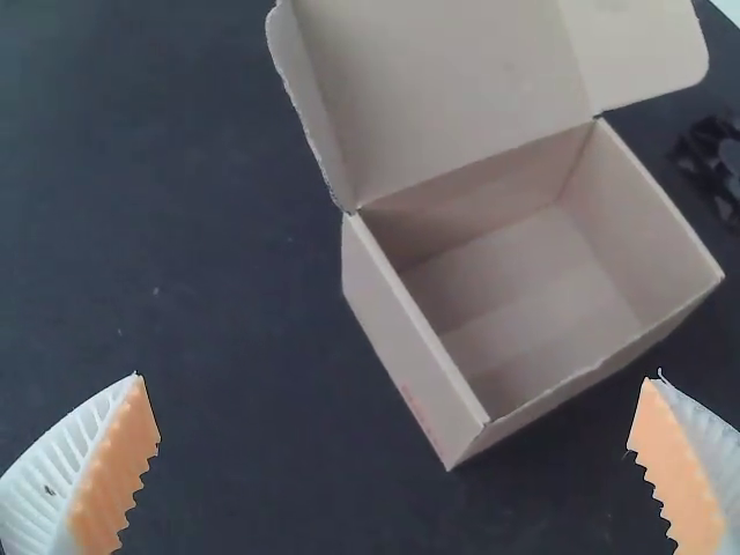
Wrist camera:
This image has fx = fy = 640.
What's the camera depth reading for the fan at (710,162)? Reply in plain English.
It's roughly 475 mm from the lens.

What's the camera depth reading for the spot at (228,379)? Reply in plain English.
It's roughly 355 mm from the lens.

What's the camera depth reading for the spot at (231,124)? Reply in plain English.
It's roughly 445 mm from the lens.

What's the camera depth reading for the spot at (288,200)? Reply in plain English.
It's roughly 418 mm from the lens.

What's the camera depth reading for the spot at (12,437)? Reply in plain English.
It's roughly 315 mm from the lens.

What's the camera depth reading for the spot at (424,272)? Reply in plain English.
It's roughly 398 mm from the lens.

